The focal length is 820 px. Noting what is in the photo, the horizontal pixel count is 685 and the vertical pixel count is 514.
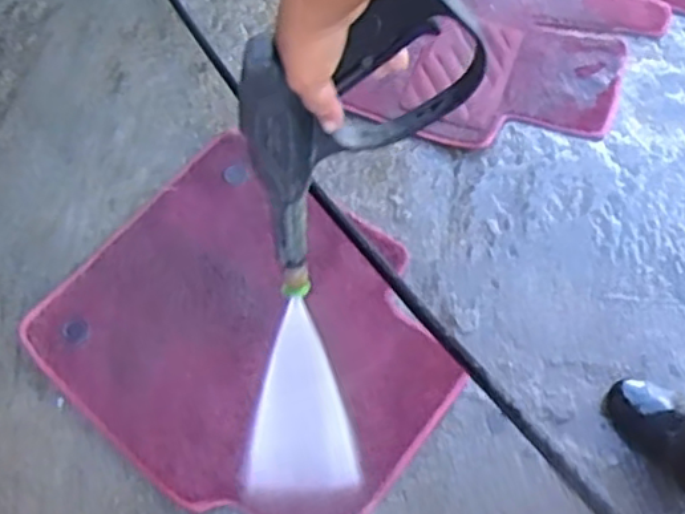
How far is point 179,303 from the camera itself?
4.066 feet

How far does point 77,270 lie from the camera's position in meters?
1.271

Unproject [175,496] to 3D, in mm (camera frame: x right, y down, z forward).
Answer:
(-221, 318, 1117)

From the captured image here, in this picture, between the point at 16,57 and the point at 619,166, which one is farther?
the point at 16,57

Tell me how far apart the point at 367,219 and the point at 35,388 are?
1.800 ft

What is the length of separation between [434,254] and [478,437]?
0.293m

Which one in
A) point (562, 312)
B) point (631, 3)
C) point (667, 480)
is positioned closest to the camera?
point (667, 480)

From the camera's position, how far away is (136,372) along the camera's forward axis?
1189 mm

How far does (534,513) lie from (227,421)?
439 mm

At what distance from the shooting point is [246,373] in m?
1.182

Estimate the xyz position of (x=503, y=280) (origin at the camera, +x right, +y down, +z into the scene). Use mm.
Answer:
(250, 37, 1260)

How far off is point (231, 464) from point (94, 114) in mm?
651

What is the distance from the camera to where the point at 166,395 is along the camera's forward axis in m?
1.171

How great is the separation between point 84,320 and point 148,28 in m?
0.572

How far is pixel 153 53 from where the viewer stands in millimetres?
1468

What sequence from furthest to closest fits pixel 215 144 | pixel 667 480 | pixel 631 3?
pixel 631 3 → pixel 215 144 → pixel 667 480

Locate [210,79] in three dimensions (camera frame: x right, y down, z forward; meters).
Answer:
(-0.227, -0.307, 1.423)

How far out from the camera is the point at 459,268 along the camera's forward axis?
1.272m

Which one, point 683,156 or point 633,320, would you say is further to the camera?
point 683,156

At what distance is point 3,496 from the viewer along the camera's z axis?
1.133m

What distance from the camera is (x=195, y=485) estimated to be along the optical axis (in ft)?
3.666

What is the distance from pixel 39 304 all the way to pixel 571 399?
31.03 inches
